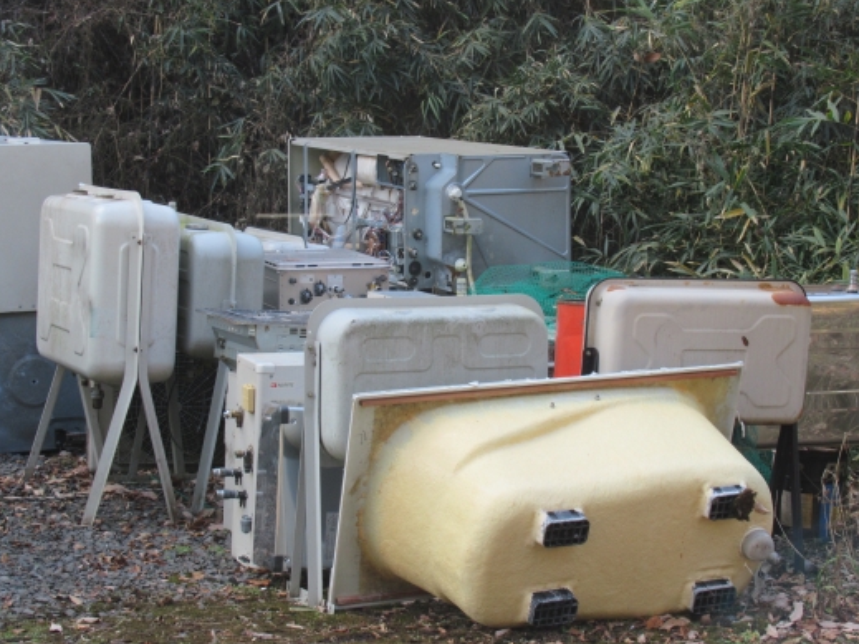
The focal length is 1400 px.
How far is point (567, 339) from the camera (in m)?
5.330
